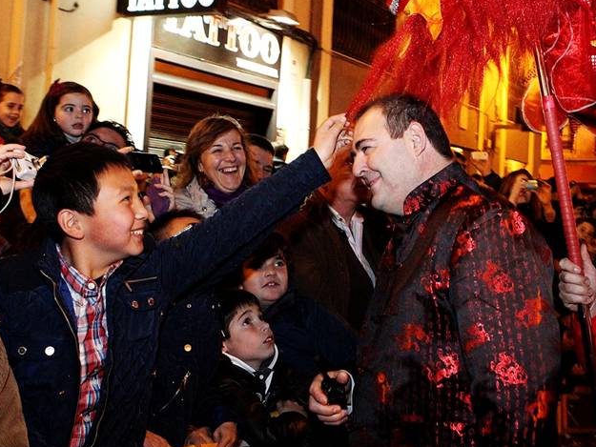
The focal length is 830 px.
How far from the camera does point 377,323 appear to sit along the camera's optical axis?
245 cm

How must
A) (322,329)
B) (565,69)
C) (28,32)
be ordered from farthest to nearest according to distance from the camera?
(28,32) → (322,329) → (565,69)

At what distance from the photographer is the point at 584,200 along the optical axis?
14767mm

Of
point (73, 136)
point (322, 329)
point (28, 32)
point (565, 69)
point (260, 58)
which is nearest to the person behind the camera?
point (565, 69)

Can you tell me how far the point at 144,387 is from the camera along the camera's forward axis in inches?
107

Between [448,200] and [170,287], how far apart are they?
38.1 inches

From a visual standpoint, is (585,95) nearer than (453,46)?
No

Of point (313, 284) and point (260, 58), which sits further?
point (260, 58)

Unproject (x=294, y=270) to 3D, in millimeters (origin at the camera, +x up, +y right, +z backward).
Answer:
(-231, -13, -4226)

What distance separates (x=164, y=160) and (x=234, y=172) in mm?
4063

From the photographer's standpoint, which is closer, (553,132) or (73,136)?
(553,132)

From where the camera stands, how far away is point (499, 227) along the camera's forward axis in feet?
7.50

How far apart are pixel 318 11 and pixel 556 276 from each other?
405 inches

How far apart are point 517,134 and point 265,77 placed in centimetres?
888

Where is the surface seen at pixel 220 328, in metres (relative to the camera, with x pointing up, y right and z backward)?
(-0.37, -0.27, -3.09)

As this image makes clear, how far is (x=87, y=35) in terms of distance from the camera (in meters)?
8.74

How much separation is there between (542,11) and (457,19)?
0.83 feet

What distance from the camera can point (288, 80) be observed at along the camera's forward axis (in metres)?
12.3

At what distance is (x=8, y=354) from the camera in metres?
2.50

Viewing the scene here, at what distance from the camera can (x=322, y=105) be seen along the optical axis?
13030 mm

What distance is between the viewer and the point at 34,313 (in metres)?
2.53

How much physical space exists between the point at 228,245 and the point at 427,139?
2.37ft

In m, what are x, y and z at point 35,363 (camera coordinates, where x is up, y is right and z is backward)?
(-0.39, -0.73, -2.50)
